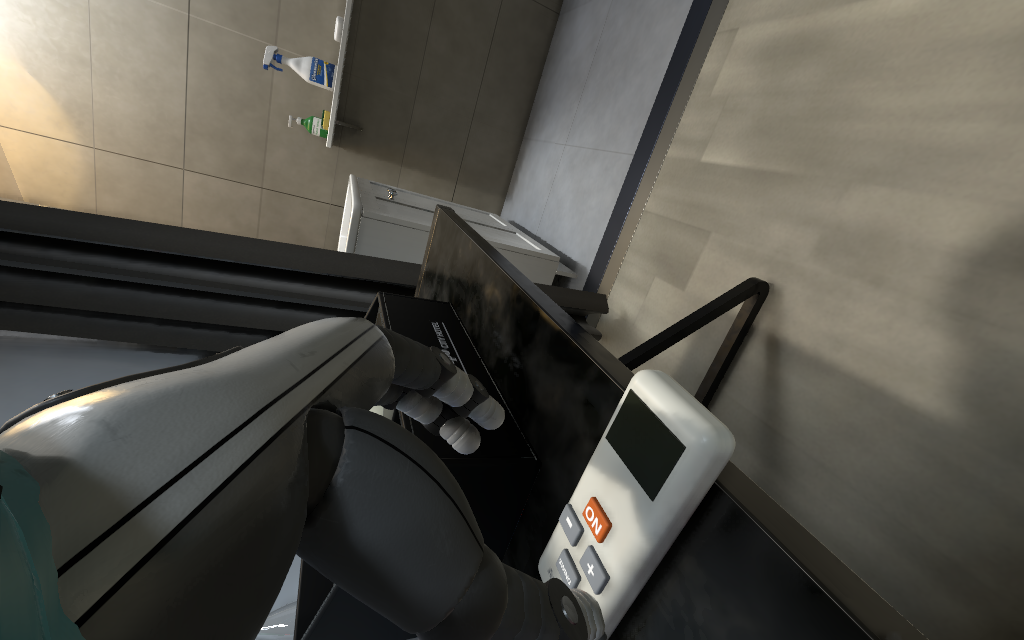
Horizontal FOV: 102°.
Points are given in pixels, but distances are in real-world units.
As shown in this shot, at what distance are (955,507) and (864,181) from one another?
569 mm

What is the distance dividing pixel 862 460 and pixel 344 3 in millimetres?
2344

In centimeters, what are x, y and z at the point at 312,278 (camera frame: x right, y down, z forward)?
(-52.3, -10.9, 108.3)

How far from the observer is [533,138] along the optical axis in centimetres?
215.6

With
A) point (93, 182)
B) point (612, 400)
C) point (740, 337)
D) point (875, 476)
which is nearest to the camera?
point (612, 400)

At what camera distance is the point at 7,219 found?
0.761 metres

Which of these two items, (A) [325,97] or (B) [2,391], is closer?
(B) [2,391]

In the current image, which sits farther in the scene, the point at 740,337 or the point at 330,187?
the point at 330,187

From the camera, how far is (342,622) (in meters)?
0.273

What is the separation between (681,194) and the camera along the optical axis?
1192 mm

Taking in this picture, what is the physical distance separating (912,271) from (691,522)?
0.826 meters

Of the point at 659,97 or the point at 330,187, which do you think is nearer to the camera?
the point at 659,97

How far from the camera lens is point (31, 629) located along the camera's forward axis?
3.6 centimetres

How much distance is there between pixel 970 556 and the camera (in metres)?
0.600

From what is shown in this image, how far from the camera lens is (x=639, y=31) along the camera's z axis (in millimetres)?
1472

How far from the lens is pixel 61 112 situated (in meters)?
1.627

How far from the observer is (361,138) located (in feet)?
6.608

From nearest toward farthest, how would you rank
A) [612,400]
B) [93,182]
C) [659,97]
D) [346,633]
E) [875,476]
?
[612,400], [346,633], [875,476], [659,97], [93,182]

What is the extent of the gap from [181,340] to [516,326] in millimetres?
951

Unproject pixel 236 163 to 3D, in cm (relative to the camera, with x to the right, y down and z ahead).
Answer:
(-125.8, -71.5, 188.7)

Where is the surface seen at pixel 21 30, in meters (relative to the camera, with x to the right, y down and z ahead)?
(-1.785, -1.053, 1.503)

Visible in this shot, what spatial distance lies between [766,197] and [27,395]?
5.052ft

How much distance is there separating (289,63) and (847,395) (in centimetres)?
215.6
